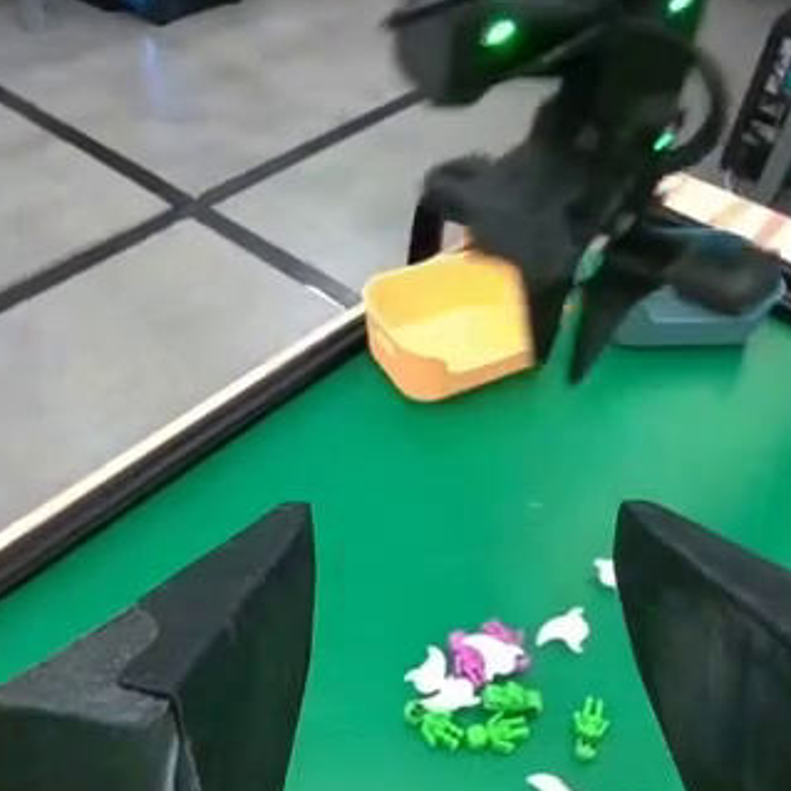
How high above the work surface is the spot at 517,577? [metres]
0.000 metres.
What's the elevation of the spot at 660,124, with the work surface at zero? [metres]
0.296 metres.
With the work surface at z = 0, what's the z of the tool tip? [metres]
0.366 metres.
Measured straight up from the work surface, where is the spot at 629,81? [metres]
0.313 metres.
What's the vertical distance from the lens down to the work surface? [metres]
0.456 metres.
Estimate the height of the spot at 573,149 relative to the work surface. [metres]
0.281 metres.
